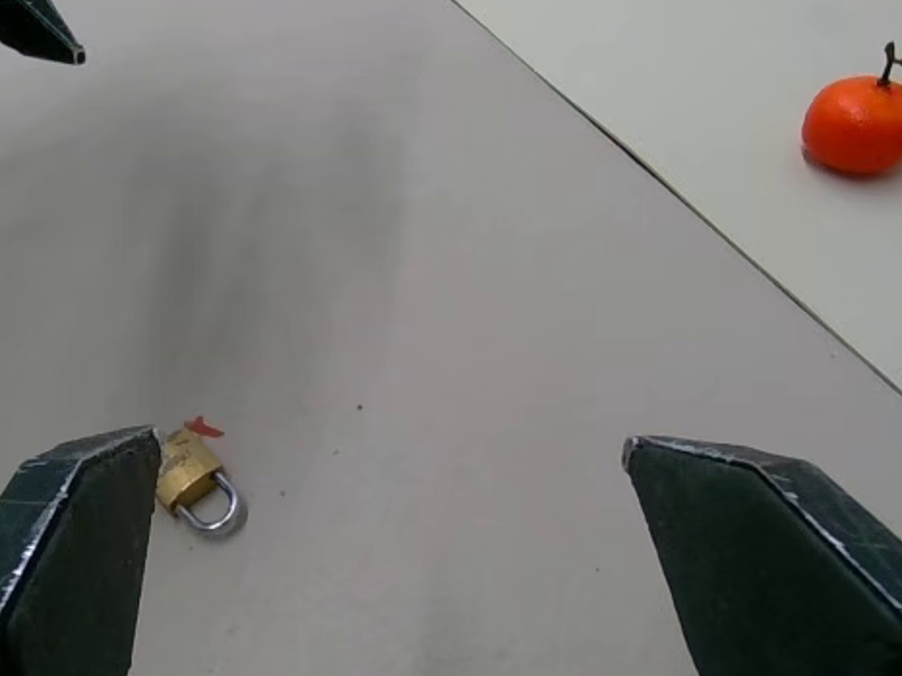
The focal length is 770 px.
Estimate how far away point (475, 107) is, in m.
0.355
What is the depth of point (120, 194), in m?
0.339
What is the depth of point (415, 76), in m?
0.373
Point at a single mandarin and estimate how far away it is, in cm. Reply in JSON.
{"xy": [862, 119], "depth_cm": 29.9}
